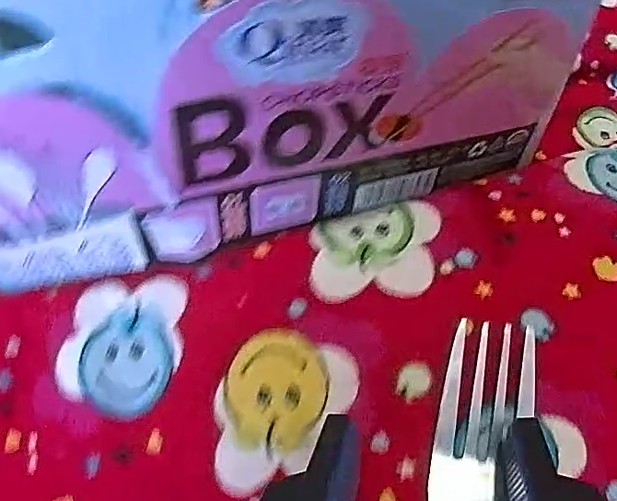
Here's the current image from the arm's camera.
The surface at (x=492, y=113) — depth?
6.0 inches.
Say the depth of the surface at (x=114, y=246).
Looks like 5.7 inches.
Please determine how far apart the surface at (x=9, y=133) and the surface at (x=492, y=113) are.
Just about 4.9 inches.
